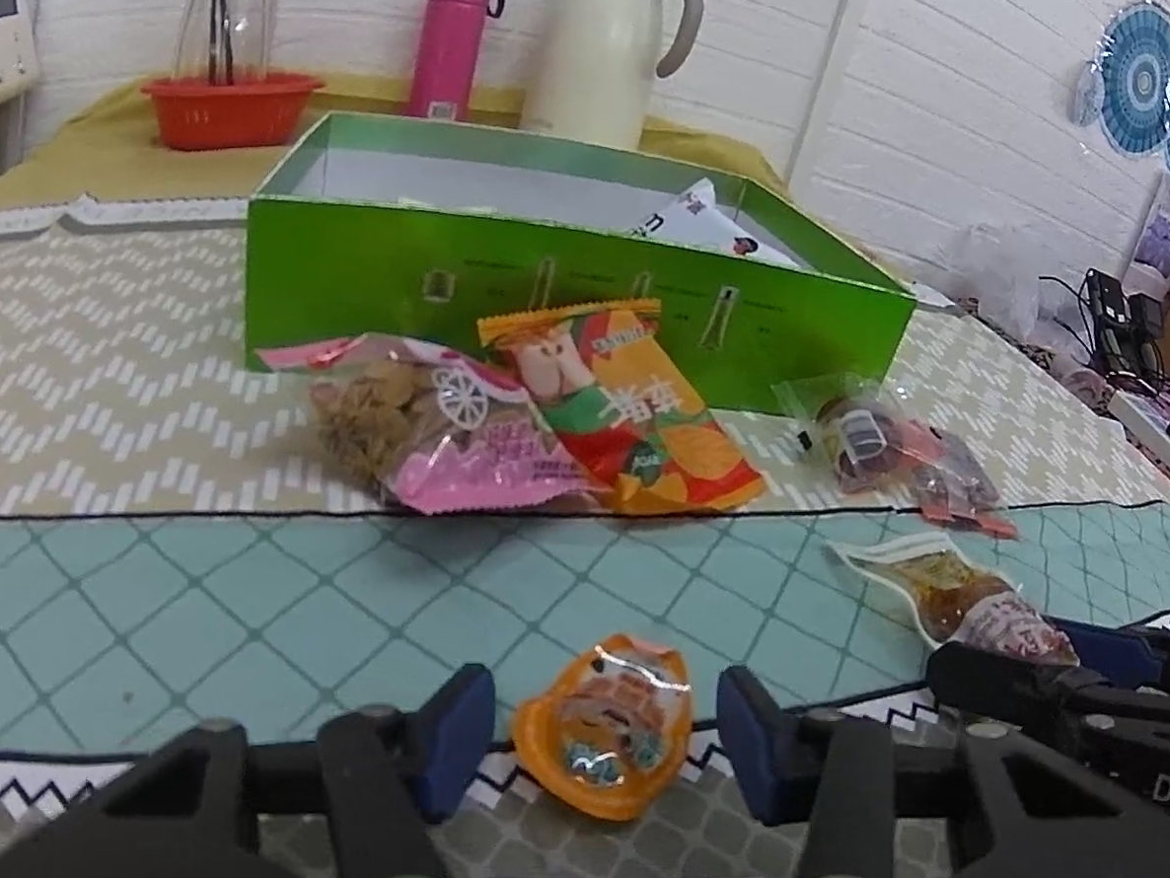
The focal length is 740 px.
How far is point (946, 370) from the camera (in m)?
0.46
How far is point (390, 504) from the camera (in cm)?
21.5
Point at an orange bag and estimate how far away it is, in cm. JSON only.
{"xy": [624, 414], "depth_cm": 24.4}
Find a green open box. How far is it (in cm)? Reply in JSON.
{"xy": [569, 279], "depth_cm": 26.3}
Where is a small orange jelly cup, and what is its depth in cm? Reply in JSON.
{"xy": [607, 731], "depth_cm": 15.2}
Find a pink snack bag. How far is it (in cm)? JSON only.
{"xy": [431, 433], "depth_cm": 18.4}
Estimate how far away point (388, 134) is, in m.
0.39
